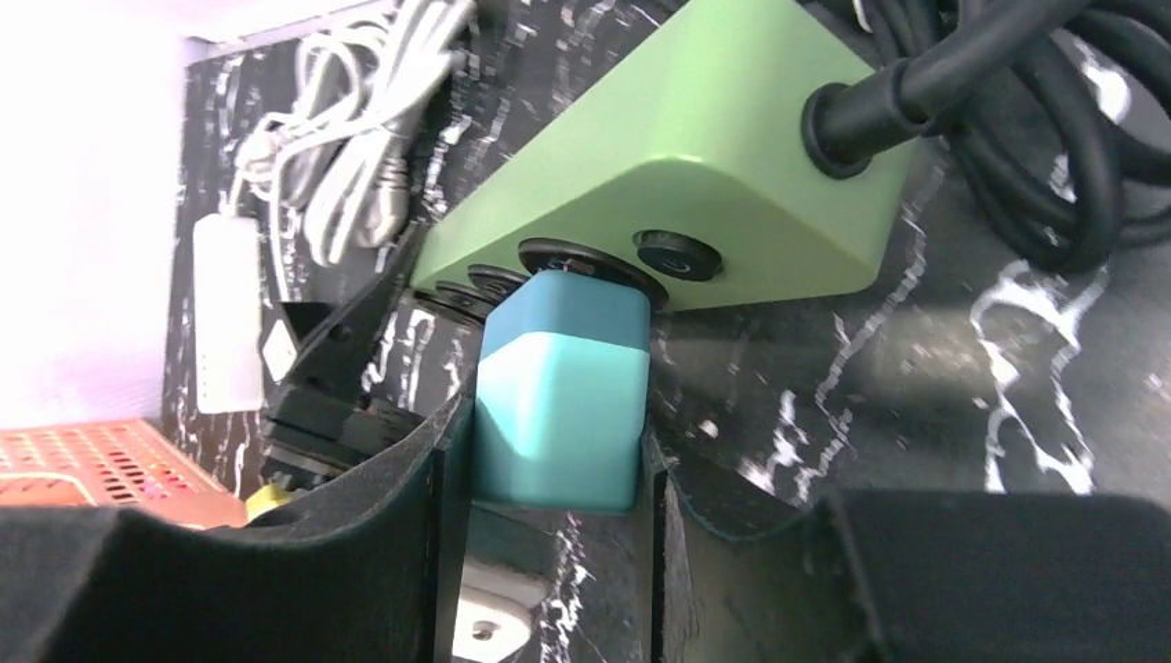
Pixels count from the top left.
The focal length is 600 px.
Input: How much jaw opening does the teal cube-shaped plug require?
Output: It measures about 3.8 cm.
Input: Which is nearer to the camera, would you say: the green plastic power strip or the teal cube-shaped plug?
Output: The green plastic power strip is closer to the camera.
